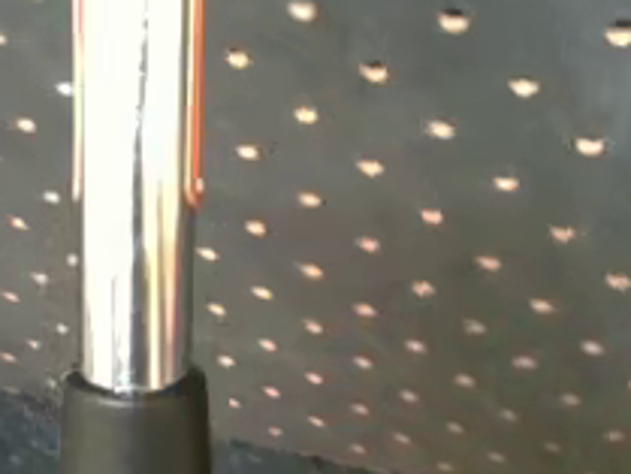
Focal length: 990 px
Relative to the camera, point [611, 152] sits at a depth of 187 millimetres.
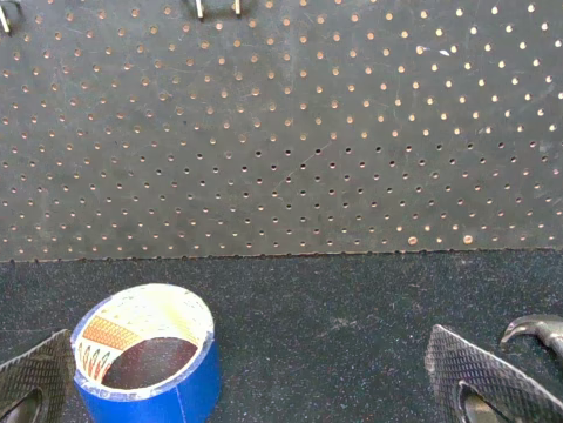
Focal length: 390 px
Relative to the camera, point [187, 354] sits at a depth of 275 millimetres.
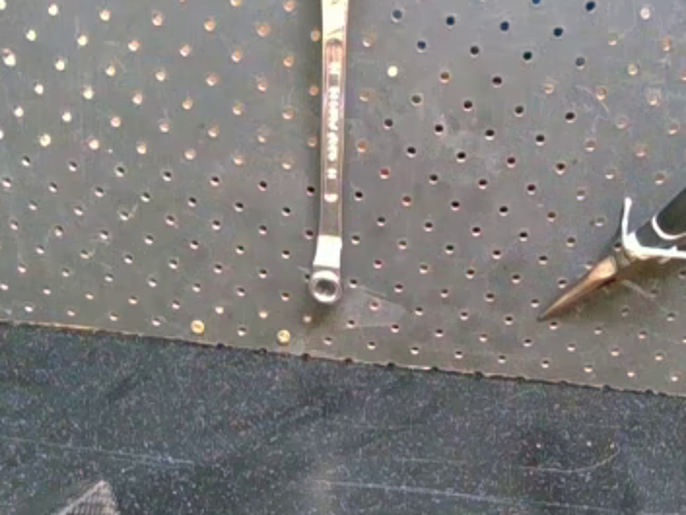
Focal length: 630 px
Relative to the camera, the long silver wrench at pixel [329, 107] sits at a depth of 318 millimetres.
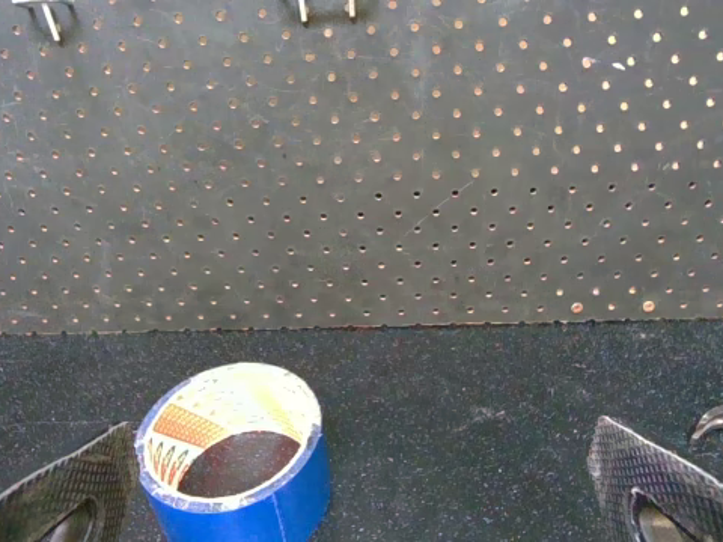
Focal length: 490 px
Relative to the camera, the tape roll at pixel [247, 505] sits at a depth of 206 millimetres.
